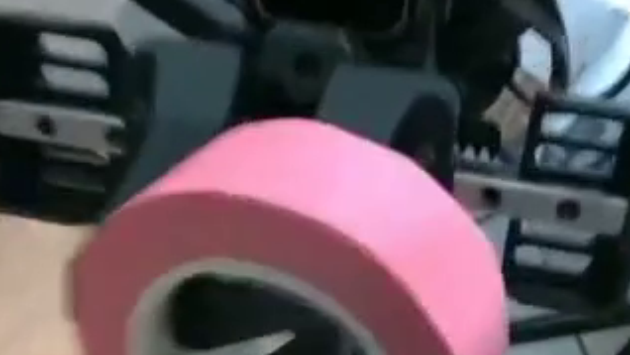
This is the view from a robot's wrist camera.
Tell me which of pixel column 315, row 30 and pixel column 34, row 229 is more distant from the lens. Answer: Pixel column 34, row 229
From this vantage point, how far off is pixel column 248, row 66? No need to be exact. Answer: 7 inches
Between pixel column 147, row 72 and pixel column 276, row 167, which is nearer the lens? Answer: Pixel column 276, row 167
